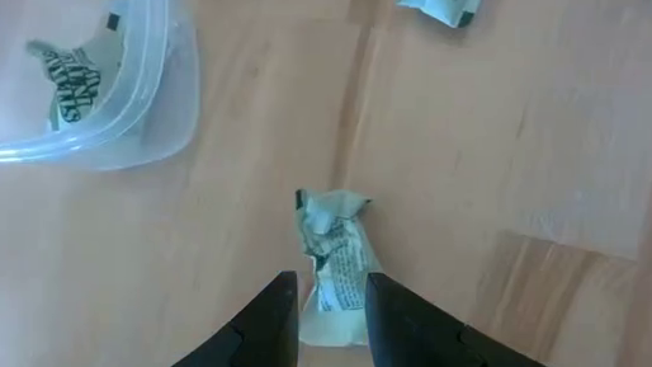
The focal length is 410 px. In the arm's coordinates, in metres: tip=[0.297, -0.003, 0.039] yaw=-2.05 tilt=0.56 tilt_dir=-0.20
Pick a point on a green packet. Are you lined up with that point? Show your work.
Green packet: at (439, 6)
Going straight down, the gripper lands at: (341, 291)
Gap right in the image ≈ 0.038 m
Gap up in the image ≈ 0.099 m
Image right, in the arm's axes = (cos(yaw), sin(yaw)) = (cos(-2.05), sin(-2.05)) = (-0.461, -0.887)
Image up, in the arm's axes = (-sin(yaw), cos(yaw)) = (0.887, -0.461)
Move = gap right × image right + gap up × image up = 0.038 × (-0.461, -0.887) + 0.099 × (0.887, -0.461) = (0.070, -0.079) m
Target = tip + move = (0.297, -0.003) + (0.070, -0.079) = (0.367, -0.082) m
Distance to move = √(0.070² + (-0.079)²) = 0.106 m
Lined up (within 0.02 m)? 0.106 ≥ 0.02, so no
